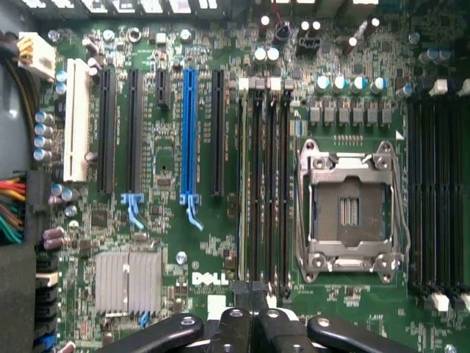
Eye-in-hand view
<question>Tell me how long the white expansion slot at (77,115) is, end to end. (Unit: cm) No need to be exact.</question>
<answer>9cm.</answer>
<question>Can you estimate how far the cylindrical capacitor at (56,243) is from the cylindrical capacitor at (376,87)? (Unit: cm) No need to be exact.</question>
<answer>26cm.</answer>
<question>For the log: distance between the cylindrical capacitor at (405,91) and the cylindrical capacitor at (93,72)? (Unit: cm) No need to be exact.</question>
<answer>23cm.</answer>
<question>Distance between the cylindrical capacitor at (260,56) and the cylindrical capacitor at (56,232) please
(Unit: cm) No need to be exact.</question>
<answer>20cm.</answer>
